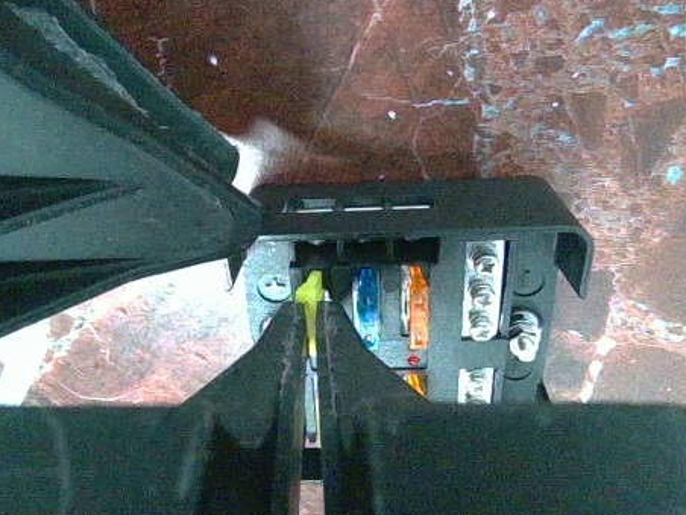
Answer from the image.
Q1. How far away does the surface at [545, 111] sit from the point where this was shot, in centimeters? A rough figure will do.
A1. 16 centimeters

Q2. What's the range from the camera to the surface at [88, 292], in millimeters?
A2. 116 millimeters

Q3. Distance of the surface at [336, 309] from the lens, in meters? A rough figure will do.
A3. 0.13 meters

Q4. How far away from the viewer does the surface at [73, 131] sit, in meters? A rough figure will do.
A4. 0.09 meters

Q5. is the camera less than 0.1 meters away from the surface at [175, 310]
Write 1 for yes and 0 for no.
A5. 0

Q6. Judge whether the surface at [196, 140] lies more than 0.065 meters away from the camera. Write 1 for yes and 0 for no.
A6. 1

